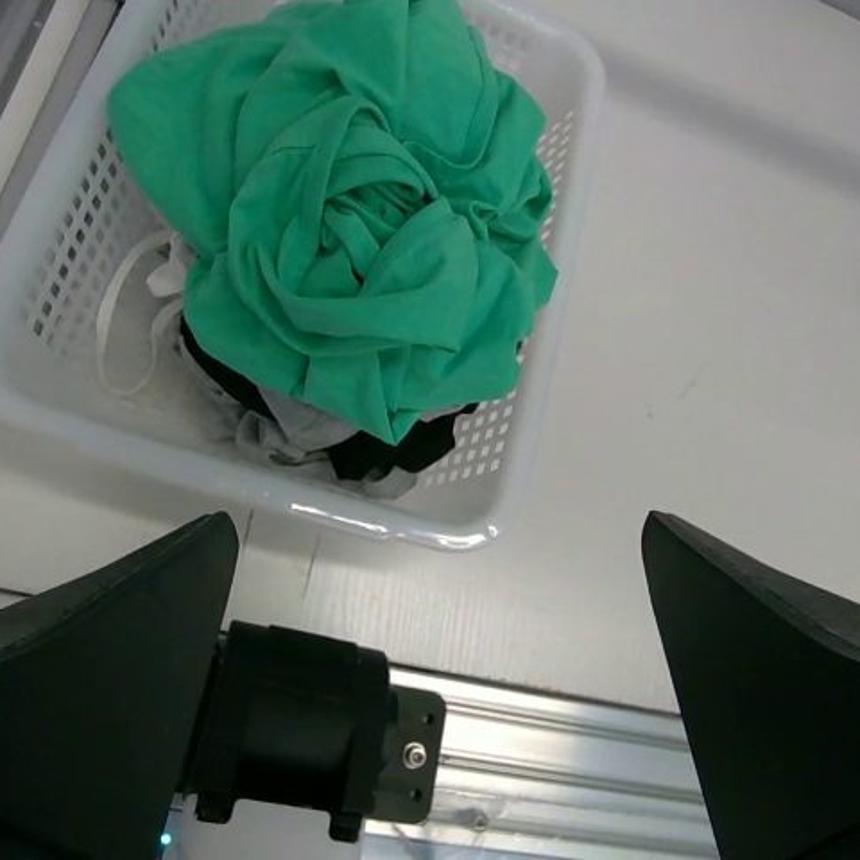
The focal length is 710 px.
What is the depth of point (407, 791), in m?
0.39
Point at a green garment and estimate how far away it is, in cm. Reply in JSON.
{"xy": [339, 151], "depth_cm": 27.8}
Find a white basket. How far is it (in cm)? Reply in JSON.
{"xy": [85, 214], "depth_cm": 35.0}
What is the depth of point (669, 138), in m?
0.59
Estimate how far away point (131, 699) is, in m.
0.10
